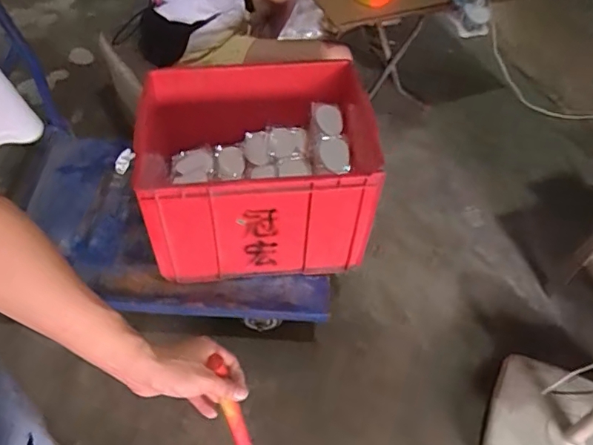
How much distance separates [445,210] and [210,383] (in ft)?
4.142

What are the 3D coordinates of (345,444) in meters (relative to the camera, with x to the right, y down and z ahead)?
(0.124, 0.572, 1.357)

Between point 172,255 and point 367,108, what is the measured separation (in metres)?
0.597

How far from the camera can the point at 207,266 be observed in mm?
1302

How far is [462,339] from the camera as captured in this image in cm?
149.1

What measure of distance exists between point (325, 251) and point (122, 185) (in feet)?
2.202

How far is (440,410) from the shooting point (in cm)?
138.7

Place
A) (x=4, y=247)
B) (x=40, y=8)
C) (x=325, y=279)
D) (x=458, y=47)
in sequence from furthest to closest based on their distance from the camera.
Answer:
(x=40, y=8) > (x=458, y=47) > (x=325, y=279) > (x=4, y=247)

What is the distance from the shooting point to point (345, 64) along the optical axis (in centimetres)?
129.4

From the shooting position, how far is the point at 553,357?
1457 mm

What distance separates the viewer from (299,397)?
1411 mm

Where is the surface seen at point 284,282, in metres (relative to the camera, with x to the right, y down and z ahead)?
(-0.032, 0.156, 1.346)

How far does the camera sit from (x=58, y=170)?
151.8 centimetres

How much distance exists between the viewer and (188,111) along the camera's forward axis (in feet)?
4.622

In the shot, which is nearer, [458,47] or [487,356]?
[487,356]

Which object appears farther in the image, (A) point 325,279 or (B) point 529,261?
(B) point 529,261

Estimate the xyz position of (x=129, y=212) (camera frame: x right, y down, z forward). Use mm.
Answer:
(-500, -30, 1527)

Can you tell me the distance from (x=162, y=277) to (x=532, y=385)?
984mm

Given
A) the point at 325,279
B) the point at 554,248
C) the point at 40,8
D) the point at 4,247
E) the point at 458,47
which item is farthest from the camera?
the point at 40,8

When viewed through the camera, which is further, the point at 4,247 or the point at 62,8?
the point at 62,8

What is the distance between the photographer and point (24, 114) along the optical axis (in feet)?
1.415

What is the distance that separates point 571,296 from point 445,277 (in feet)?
1.100

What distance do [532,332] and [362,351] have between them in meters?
0.478
